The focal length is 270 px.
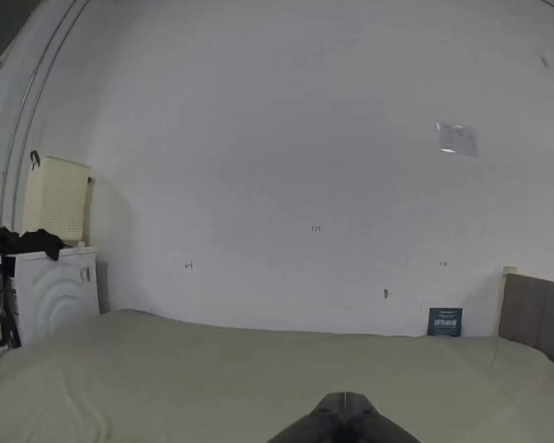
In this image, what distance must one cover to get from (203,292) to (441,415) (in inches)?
46.41

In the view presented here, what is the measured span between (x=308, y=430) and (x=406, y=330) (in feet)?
4.119

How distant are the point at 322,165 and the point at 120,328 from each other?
117.5cm

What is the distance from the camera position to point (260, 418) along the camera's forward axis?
0.484 m

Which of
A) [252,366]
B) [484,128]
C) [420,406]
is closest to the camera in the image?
[420,406]

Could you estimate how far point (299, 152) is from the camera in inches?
50.75

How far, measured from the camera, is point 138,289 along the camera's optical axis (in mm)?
1432

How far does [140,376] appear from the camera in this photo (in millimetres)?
646

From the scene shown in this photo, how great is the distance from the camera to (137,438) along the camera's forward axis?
1.271 ft

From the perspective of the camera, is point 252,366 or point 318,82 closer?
point 252,366

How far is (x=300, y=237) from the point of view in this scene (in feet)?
4.081

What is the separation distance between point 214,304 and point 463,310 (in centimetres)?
124.5

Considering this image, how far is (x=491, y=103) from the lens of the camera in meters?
1.093

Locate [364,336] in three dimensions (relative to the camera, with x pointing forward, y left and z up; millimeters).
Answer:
(1019, -357, -482)

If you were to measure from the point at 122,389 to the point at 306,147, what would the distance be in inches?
46.88

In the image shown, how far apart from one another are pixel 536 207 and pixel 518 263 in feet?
1.131

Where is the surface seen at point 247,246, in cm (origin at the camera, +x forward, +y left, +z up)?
(129.8, 14.3, -11.4)

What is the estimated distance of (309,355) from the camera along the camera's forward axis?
2.754 ft

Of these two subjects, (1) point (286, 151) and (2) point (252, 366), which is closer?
(2) point (252, 366)

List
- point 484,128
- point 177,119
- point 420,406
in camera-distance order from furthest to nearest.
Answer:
1. point 177,119
2. point 484,128
3. point 420,406

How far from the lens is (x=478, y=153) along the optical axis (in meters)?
1.089

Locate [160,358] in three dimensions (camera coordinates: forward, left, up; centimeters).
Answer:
(78.0, 40.9, -41.8)

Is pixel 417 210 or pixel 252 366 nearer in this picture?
pixel 252 366
